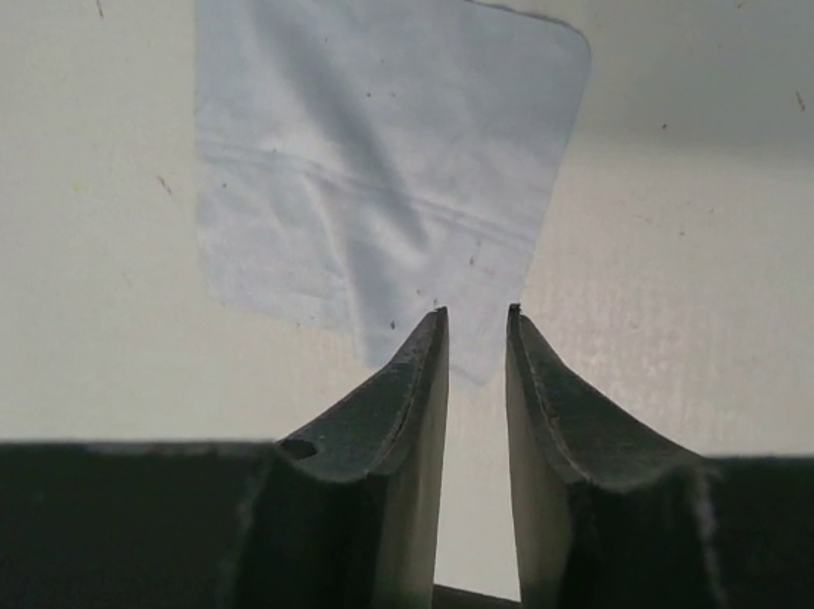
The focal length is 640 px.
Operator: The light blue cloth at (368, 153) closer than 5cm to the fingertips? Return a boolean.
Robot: False
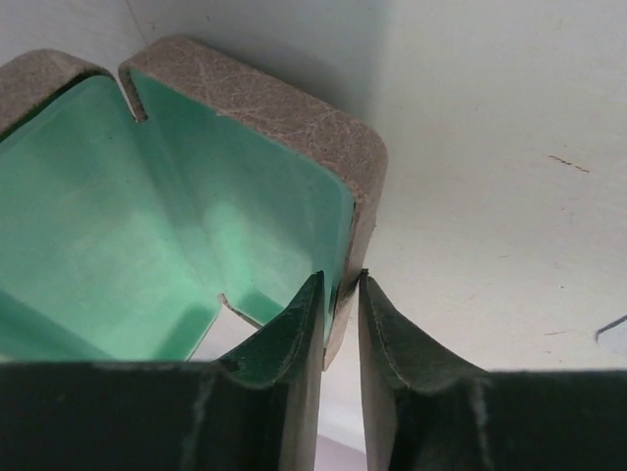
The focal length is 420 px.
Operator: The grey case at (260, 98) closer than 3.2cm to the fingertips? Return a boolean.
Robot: False
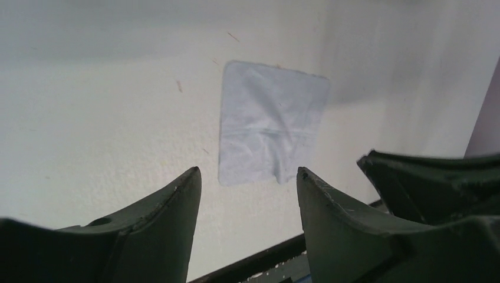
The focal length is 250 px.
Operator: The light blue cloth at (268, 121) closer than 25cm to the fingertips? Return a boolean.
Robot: True
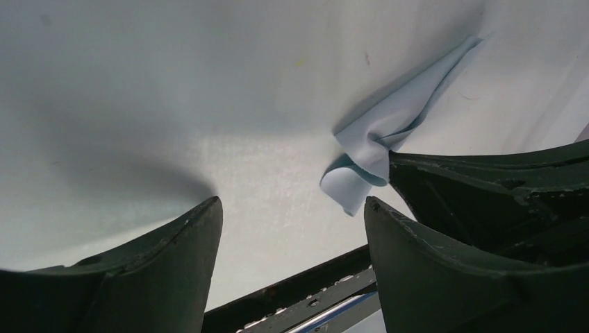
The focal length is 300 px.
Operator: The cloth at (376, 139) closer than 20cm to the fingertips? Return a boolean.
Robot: True
